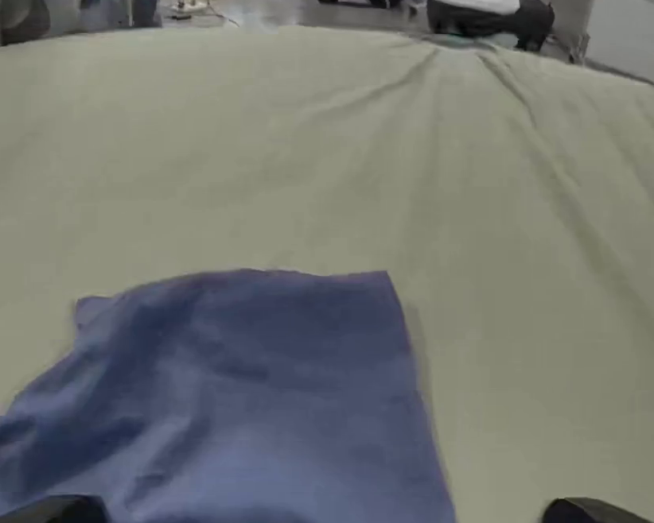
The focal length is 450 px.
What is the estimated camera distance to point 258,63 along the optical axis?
0.50 metres

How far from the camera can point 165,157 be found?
33.8 cm

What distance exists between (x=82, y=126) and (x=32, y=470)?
1.122 ft

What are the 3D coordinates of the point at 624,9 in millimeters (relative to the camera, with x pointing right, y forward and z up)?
(1683, 1971, 1465)

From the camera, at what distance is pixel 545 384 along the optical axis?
7.89 inches

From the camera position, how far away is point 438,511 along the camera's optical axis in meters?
0.14

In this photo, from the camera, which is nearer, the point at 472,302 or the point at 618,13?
the point at 472,302

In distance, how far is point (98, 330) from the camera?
184 millimetres

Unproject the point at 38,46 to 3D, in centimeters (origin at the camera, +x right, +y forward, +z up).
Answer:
(-50.6, 64.1, 38.7)

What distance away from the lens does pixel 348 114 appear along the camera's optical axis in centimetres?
40.5

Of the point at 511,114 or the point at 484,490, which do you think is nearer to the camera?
the point at 484,490

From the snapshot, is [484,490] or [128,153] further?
[128,153]

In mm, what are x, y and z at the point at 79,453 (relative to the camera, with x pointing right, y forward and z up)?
(-98, 150, -74)

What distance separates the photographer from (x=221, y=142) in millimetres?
357

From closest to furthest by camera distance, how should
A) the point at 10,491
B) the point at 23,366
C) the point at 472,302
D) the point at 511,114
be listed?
1. the point at 10,491
2. the point at 23,366
3. the point at 472,302
4. the point at 511,114

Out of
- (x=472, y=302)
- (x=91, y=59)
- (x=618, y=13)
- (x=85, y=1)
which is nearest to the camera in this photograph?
(x=472, y=302)

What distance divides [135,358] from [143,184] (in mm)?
172

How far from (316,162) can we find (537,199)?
170mm

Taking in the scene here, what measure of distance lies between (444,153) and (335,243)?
5.90 inches

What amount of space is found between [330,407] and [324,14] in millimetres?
3025

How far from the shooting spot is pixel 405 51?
57.1cm

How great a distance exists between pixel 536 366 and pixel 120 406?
19.4 centimetres

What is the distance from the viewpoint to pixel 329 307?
201 mm
